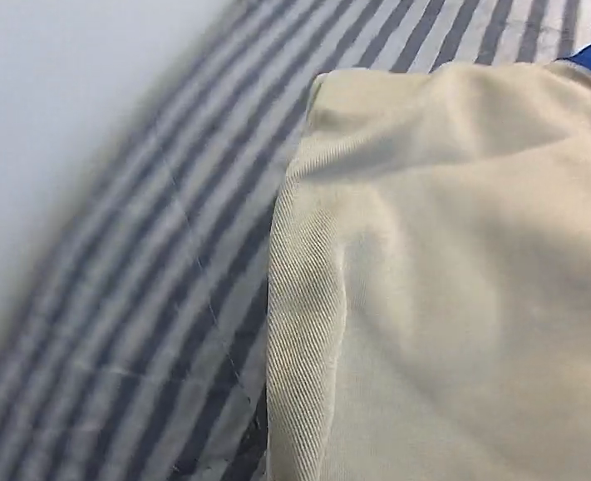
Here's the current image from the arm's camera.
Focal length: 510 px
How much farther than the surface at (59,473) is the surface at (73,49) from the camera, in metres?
0.104 m
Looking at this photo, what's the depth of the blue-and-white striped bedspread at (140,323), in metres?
0.231 m
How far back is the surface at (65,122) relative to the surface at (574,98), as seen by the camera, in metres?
0.072 m
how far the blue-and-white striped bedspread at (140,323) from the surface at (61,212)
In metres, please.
0.144 m
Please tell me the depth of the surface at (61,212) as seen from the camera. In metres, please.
0.328 m
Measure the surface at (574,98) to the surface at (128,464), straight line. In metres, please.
0.288 m
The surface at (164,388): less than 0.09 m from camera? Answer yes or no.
No
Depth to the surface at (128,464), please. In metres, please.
0.195 m
